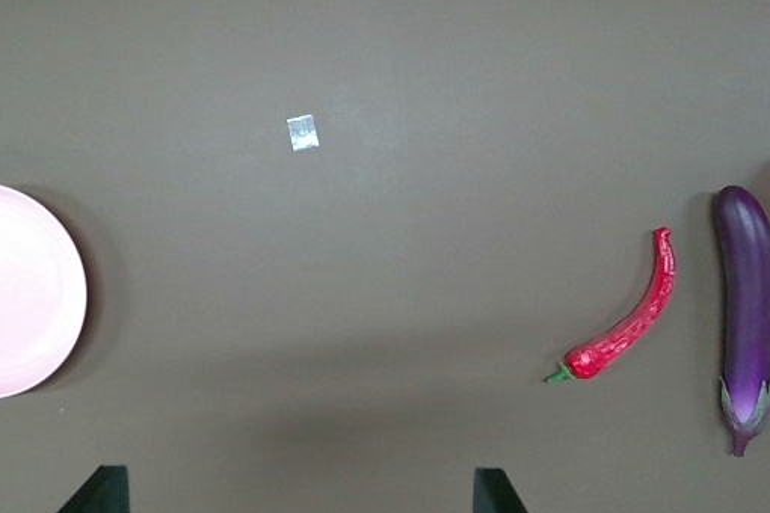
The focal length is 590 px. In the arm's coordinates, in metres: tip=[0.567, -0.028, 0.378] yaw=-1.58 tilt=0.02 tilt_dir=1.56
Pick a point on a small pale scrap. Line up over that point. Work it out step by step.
Small pale scrap: pixel (304, 132)
Spot straight below the gripper: (336, 290)
Gap right in the image ≈ -0.026 m
Gap up in the image ≈ 0.147 m
Image right, in the arm's axes = (cos(yaw), sin(yaw)) = (cos(-1.58), sin(-1.58)) = (-0.009, -1.000)
Image up, in the arm's axes = (-sin(yaw), cos(yaw)) = (1.000, -0.009)
Move = gap right × image right + gap up × image up = -0.026 × (-0.009, -1.000) + 0.147 × (1.000, -0.009) = (0.147, 0.025) m
Target = tip + move = (0.567, -0.028) + (0.147, 0.025) = (0.714, -0.003) m
Length of the move = √(0.147² + 0.025²) = 0.149 m
Lined up before the move (within 0.02 m)? 0.149 ≥ 0.02, so no
